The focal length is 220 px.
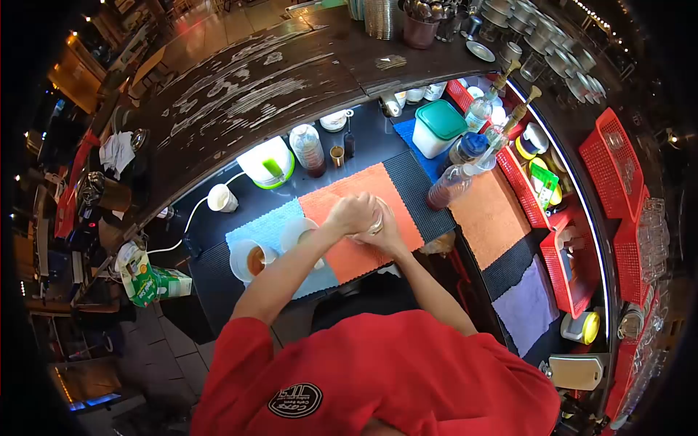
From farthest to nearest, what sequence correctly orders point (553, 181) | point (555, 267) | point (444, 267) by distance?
point (444, 267) > point (555, 267) > point (553, 181)

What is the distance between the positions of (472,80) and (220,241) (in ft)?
3.84

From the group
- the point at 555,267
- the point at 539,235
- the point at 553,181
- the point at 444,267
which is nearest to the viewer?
the point at 553,181

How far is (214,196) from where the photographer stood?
0.62m

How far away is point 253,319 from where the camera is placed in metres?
0.27

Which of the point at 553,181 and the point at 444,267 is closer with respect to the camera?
the point at 553,181

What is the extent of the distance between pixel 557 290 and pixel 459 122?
0.75m

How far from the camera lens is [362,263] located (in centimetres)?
63.3

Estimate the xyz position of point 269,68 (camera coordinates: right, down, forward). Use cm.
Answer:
(-20.4, -36.0, 41.3)

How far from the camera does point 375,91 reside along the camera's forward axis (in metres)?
0.40

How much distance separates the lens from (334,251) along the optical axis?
0.64m

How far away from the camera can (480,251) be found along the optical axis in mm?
652

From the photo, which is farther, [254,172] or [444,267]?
[444,267]

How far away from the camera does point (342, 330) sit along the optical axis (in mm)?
352

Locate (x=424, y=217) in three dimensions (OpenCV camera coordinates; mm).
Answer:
(212, -7, 669)

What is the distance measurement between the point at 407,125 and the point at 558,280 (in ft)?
2.74

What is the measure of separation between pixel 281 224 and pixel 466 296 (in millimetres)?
1145

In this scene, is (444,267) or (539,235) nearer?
(539,235)

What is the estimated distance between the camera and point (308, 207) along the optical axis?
0.67 meters

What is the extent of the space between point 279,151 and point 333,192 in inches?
8.25

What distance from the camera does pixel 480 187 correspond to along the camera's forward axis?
27.46 inches

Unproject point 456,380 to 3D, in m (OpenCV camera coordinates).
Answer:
(0.116, 0.185, 0.190)

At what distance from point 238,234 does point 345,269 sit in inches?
14.18
